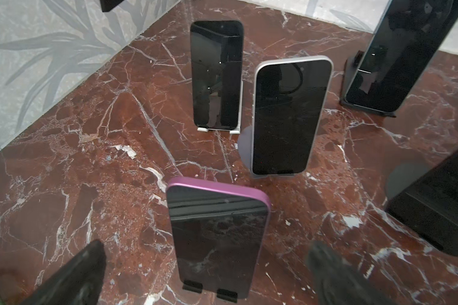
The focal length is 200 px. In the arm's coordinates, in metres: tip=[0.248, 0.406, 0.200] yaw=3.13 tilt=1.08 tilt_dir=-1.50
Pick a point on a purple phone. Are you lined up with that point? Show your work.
Purple phone: pixel (218, 214)
Where the gripper would land if lowered vertically: (219, 264)
Gap right in the image ~ 0.005 m
Gap up in the image ~ 0.025 m
Image right, in the arm's axes = (cos(yaw), sin(yaw)) = (cos(3.13), sin(3.13)) = (-1.000, 0.012)
Image up, in the arm's axes = (-sin(yaw), cos(yaw)) = (-0.012, -1.000)
Move = gap right * image right + gap up * image up = 0.005 * (-1.000, 0.012) + 0.025 * (-0.012, -1.000) = (-0.005, -0.025) m
Target = tip + move = (0.248, 0.406) + (-0.005, -0.025) = (0.243, 0.381) m
Distance to move = sqrt((-0.005)**2 + (-0.025)**2) = 0.025 m
Lined up (within 0.02 m)? 0.025 >= 0.02, so no
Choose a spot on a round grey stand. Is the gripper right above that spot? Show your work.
Round grey stand: pixel (407, 172)
Where the gripper would land if lowered vertically: (219, 264)
Gap right in the image ~ 0.255 m
Gap up in the image ~ 0.102 m
Image right, in the arm's axes = (cos(yaw), sin(yaw)) = (cos(3.13), sin(3.13)) = (-1.000, 0.012)
Image up, in the arm's axes = (-sin(yaw), cos(yaw)) = (-0.012, -1.000)
Move = gap right * image right + gap up * image up = 0.255 * (-1.000, 0.012) + 0.102 * (-0.012, -1.000) = (-0.256, -0.099) m
Target = tip + move = (0.248, 0.406) + (-0.256, -0.099) = (-0.008, 0.307) m
Distance to move = sqrt((-0.256)**2 + (-0.099)**2) = 0.274 m
Lined up (within 0.02 m)? 0.274 >= 0.02, so no
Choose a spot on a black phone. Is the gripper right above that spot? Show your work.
Black phone: pixel (423, 10)
Where the gripper would land if lowered vertically: (219, 264)
Gap right in the image ~ 0.259 m
Gap up in the image ~ 0.236 m
Image right, in the arm's axes = (cos(yaw), sin(yaw)) = (cos(3.13), sin(3.13)) = (-1.000, 0.012)
Image up, in the arm's axes = (-sin(yaw), cos(yaw)) = (-0.012, -1.000)
Move = gap right * image right + gap up * image up = 0.259 * (-1.000, 0.012) + 0.236 * (-0.012, -1.000) = (-0.262, -0.233) m
Target = tip + move = (0.248, 0.406) + (-0.262, -0.233) = (-0.014, 0.173) m
Distance to move = sqrt((-0.262)**2 + (-0.233)**2) = 0.351 m
Lined up (within 0.02 m)? 0.351 >= 0.02, so no
